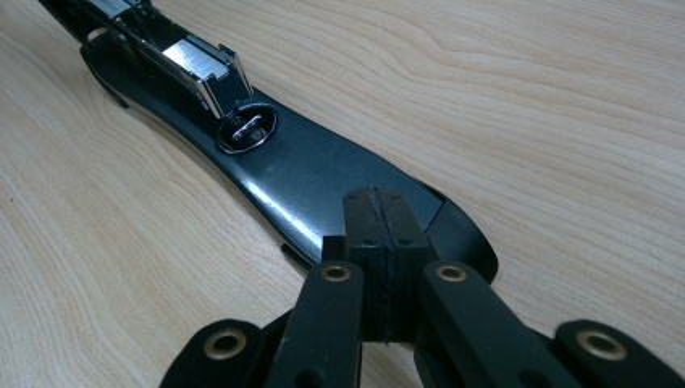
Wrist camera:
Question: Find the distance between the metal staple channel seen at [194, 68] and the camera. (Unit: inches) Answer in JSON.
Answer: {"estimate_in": 5}

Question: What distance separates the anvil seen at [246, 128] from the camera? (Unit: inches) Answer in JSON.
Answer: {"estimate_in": 6}

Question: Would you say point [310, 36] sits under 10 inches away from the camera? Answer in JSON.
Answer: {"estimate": true}

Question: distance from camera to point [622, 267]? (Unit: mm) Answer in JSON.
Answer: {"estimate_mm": 114}

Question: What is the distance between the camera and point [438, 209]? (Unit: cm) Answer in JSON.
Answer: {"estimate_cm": 12}

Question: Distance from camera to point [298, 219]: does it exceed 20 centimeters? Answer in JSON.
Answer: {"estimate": false}

